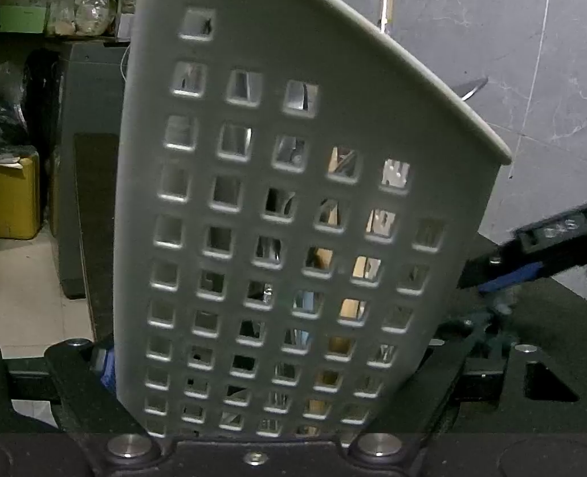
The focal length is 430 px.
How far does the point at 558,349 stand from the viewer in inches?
11.87

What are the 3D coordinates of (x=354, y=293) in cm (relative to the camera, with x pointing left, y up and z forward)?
(-1.4, -1.3, 9.7)

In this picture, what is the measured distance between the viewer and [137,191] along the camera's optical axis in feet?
0.291

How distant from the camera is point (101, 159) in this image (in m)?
0.487

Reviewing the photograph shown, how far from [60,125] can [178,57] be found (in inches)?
51.86

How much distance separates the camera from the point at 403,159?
0.277 feet

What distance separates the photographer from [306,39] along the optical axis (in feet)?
0.249

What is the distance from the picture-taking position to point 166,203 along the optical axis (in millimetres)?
90

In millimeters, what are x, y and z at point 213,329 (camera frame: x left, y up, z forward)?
(20, -23, 103)

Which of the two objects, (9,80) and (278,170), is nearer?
(278,170)

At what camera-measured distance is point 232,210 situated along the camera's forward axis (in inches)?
3.56

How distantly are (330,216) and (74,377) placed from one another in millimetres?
66

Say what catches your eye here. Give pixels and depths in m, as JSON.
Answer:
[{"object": "grey plastic utensil holder", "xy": [280, 198], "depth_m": 0.091}]

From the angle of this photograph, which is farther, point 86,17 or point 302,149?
point 86,17

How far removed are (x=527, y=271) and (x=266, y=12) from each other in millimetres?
258

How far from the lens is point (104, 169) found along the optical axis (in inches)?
17.89

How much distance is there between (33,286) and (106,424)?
155.9cm

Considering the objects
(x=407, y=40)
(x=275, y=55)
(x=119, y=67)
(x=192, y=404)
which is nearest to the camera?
(x=275, y=55)
